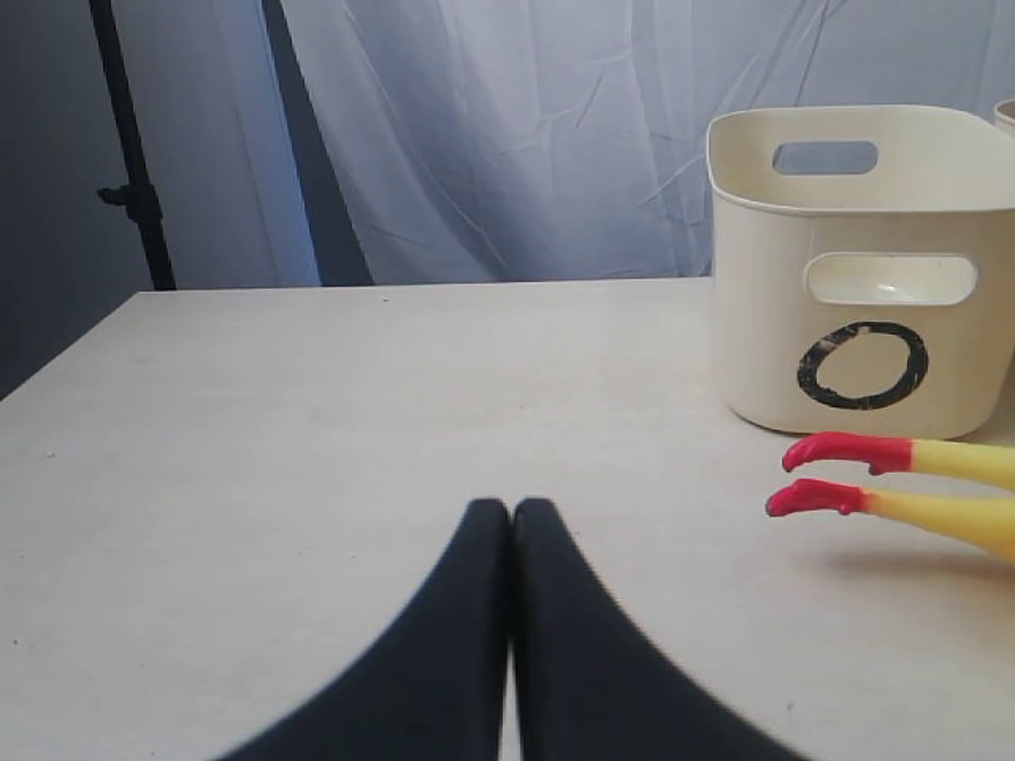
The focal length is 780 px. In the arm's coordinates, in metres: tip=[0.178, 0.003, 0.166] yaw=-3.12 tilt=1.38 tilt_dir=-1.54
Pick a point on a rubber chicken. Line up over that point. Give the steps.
Rubber chicken: pixel (980, 522)
Where the gripper would land: below the picture
Error right in the picture ≈ 0.201 m
Error up in the picture ≈ 0.172 m
Picture right, in the arm's axes = (cos(yaw), sin(yaw)) = (cos(-3.12), sin(-3.12)) = (-1.000, -0.022)
Picture up, in the arm's axes = (-sin(yaw), cos(yaw)) = (0.022, -1.000)
Move = error right × picture right + error up × picture up = 0.201 × (-1.000, -0.022) + 0.172 × (0.022, -1.000) = (-0.197, -0.176) m
Goal = tip + move = (0.178, 0.003) + (-0.197, -0.176) = (-0.019, -0.173) m
Distance to move = √((-0.197)² + (-0.176)²) = 0.264 m
Lined up before moving (within 0.02 m)? 0.264 ≥ 0.02, so no
